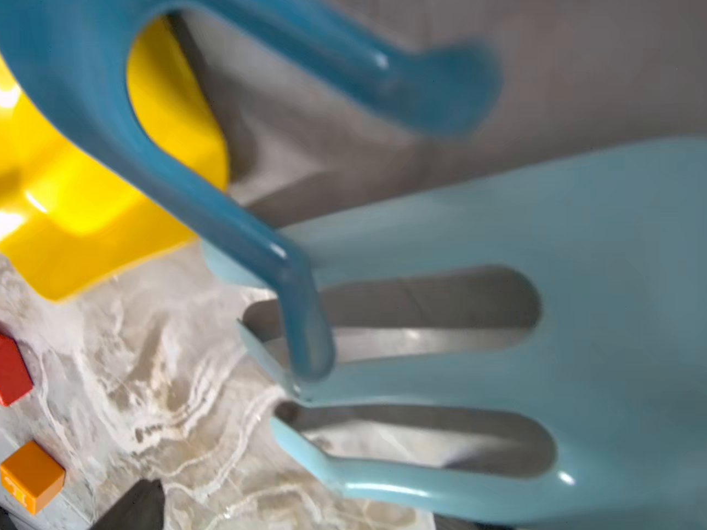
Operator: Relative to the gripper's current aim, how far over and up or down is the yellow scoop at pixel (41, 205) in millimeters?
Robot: The planar move that aligns the end effector with the yellow scoop at pixel (41, 205) is 76 mm left and 60 mm up.
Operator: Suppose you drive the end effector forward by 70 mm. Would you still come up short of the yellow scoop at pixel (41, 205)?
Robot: nope
